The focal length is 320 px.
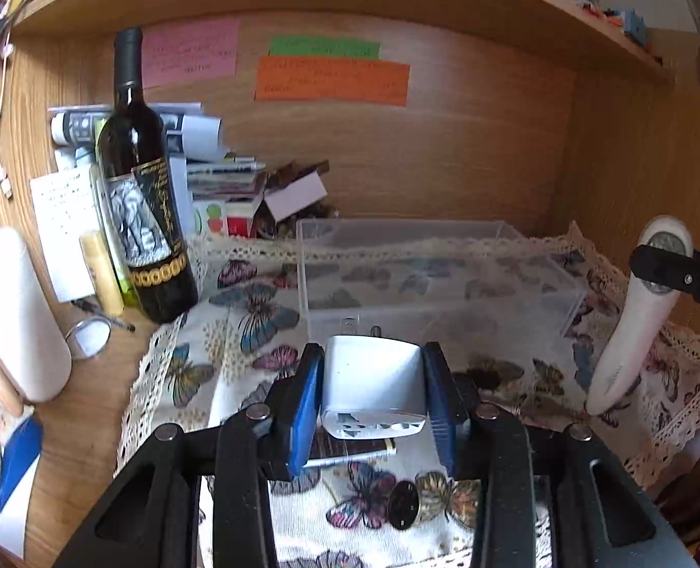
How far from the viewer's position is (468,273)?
1.281 feet

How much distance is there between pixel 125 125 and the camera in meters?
0.190

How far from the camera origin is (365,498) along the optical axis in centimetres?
16.2

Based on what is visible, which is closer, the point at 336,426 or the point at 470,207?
the point at 336,426

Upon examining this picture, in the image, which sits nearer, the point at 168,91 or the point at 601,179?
the point at 168,91

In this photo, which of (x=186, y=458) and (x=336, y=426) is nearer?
(x=186, y=458)

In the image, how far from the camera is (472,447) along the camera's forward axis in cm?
6.9

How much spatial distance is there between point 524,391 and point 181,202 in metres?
0.372

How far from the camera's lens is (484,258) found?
0.418 metres

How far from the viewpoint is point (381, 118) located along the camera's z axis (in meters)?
0.392

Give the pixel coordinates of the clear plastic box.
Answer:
(425, 269)

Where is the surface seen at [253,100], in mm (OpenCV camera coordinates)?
(-131, -240, 352)

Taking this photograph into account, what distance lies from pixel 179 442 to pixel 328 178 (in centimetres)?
41.0

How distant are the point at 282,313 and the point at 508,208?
16.80 inches

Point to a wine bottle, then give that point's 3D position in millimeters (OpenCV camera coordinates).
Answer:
[143, 187], at (-177, -79, 218)

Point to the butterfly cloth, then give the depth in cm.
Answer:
(251, 316), 29.2 cm

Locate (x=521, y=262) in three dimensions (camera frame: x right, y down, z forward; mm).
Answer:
(200, -25, 331)

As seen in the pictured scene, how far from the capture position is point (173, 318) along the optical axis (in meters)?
0.291

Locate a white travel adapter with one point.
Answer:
(371,385)

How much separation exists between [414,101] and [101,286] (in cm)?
46.2

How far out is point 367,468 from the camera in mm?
180
